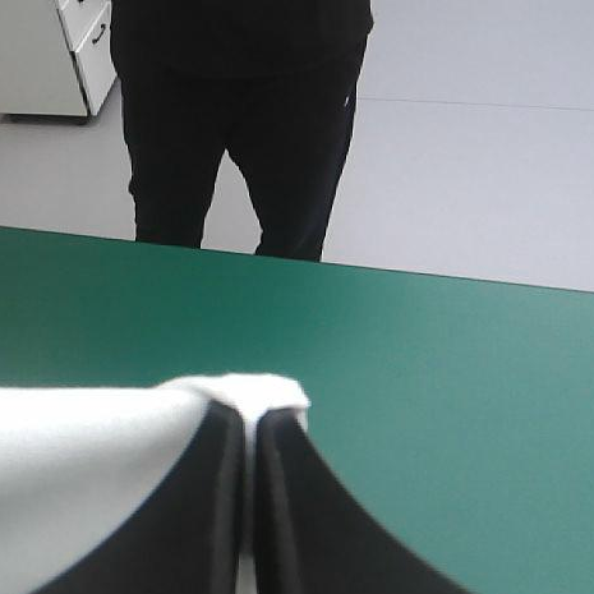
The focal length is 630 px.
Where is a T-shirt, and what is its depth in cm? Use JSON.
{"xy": [201, 37], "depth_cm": 76.2}
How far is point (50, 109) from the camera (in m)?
2.226
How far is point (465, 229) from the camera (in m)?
1.618
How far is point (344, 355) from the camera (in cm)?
62.1
